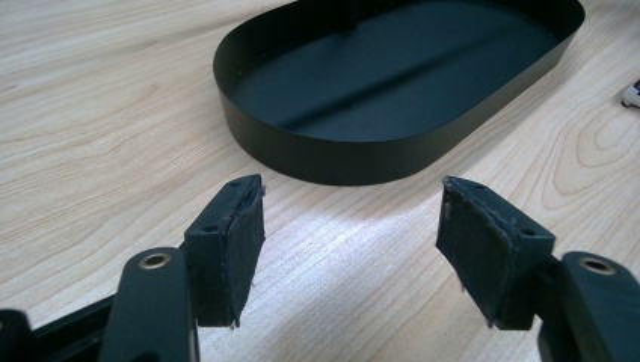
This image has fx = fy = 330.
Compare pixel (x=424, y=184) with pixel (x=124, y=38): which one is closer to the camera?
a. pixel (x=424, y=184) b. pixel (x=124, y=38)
a. pixel (x=424, y=184)
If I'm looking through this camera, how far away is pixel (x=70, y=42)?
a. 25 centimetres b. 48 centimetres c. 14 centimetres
a. 25 centimetres
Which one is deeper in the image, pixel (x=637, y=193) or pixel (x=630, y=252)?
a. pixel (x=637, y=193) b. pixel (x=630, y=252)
a. pixel (x=637, y=193)
